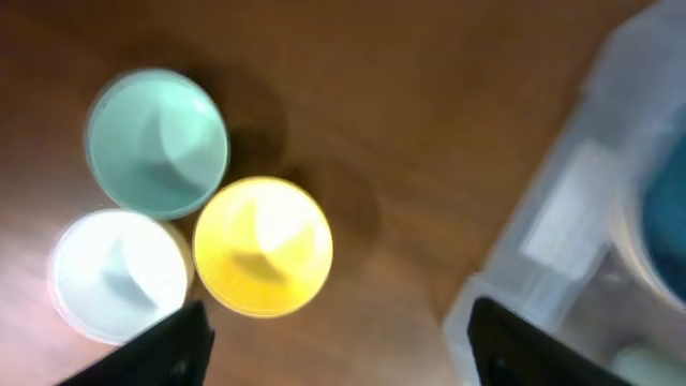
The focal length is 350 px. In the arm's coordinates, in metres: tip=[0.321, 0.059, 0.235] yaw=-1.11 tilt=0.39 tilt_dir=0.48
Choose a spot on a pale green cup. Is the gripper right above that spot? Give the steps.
Pale green cup: pixel (158, 149)
Spot straight below the gripper: (345, 210)
Gap right in the image: about -0.184 m
Gap up in the image: about 0.059 m
Image right, in the arm's axes = (cos(yaw), sin(yaw)) = (cos(-1.11), sin(-1.11)) = (0.445, -0.896)
Image up, in the arm's axes = (-sin(yaw), cos(yaw)) = (0.896, 0.445)
Move = gap right * image right + gap up * image up = -0.184 * (0.445, -0.896) + 0.059 * (0.896, 0.445) = (-0.029, 0.191) m
Goal = tip + move = (0.321, 0.059) + (-0.029, 0.191) = (0.292, 0.250) m
Length of the move = sqrt((-0.029)^2 + 0.191^2) = 0.193 m
Lined up (within 0.02 m)? 0.193 >= 0.02, so no
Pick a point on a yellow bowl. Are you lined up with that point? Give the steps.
Yellow bowl: pixel (263, 246)
Spot straight below the gripper: (345, 210)
Gap right in the image: about -0.082 m
Gap up in the image: about -0.035 m
Image right, in the arm's axes = (cos(yaw), sin(yaw)) = (cos(-1.11), sin(-1.11)) = (0.445, -0.896)
Image up, in the arm's axes = (-sin(yaw), cos(yaw)) = (0.896, 0.445)
Move = gap right * image right + gap up * image up = -0.082 * (0.445, -0.896) + (-0.035) * (0.896, 0.445) = (-0.068, 0.058) m
Goal = tip + move = (0.321, 0.059) + (-0.068, 0.058) = (0.253, 0.117) m
Length of the move = sqrt((-0.068)^2 + 0.058^2) = 0.089 m
Lined up (within 0.02 m)? 0.089 >= 0.02, so no
